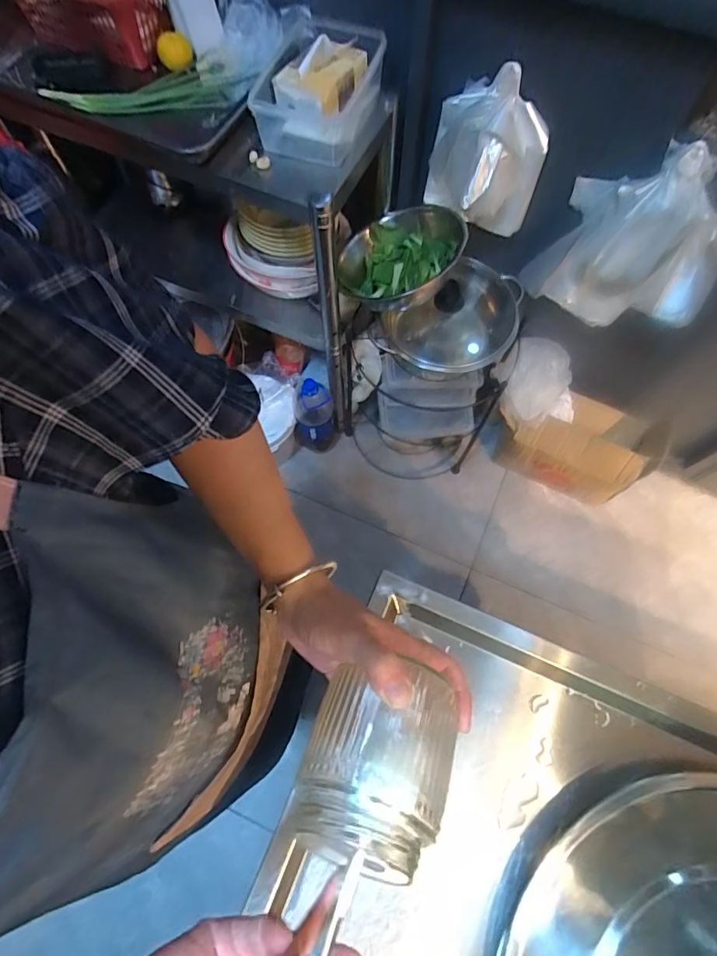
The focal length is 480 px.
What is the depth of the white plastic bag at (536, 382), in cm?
112.9
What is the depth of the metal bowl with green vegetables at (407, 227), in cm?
92.3
